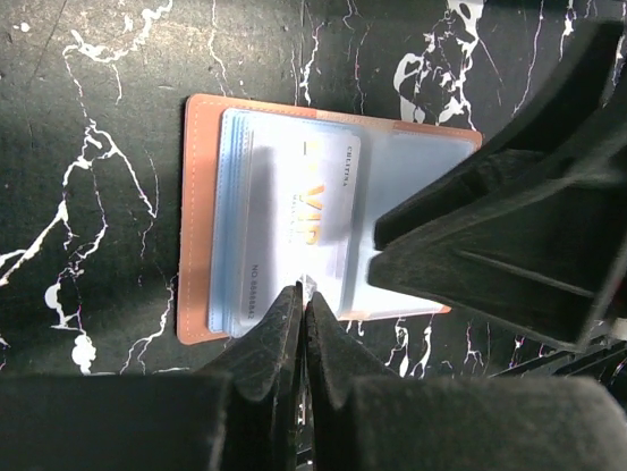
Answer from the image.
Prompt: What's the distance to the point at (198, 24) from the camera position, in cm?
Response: roughly 16.7cm

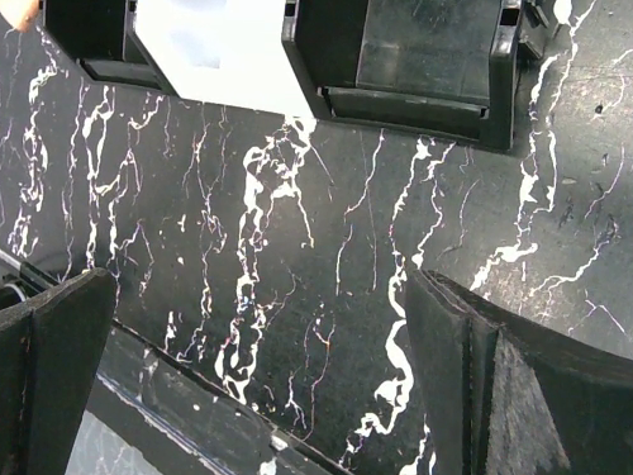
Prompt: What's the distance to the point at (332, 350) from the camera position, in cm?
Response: roughly 37.2cm

